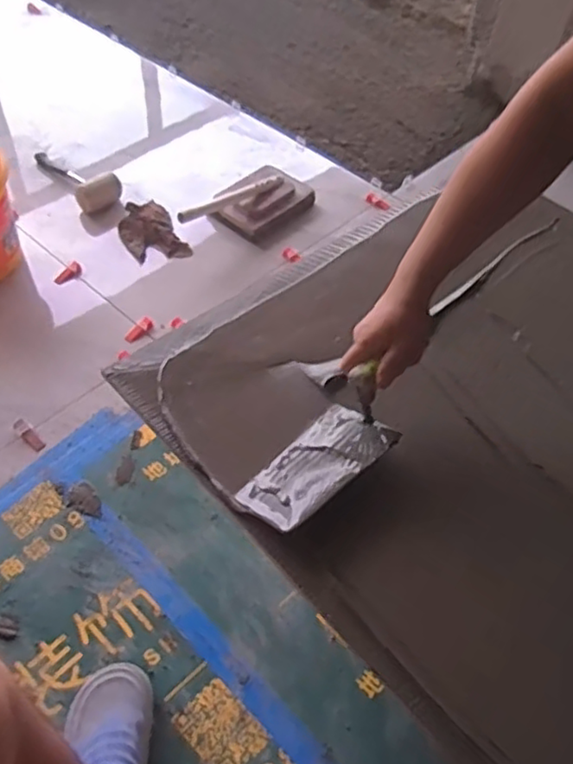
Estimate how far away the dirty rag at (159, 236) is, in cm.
149.5
